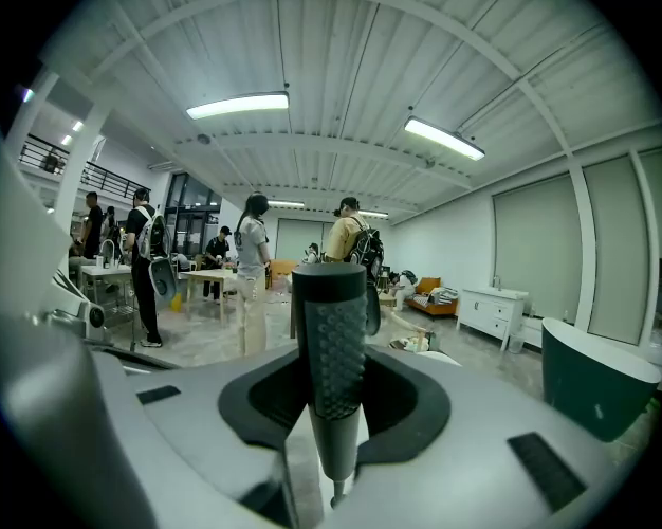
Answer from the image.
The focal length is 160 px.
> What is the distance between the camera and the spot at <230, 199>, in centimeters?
About 417.2 centimeters
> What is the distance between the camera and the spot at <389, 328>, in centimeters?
About 259.6 centimeters
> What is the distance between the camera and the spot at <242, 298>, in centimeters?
About 137.1 centimeters
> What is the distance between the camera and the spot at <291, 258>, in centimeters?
About 535.9 centimeters
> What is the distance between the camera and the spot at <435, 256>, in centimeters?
About 372.1 centimeters
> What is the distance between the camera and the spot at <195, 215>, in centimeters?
About 484.4 centimeters
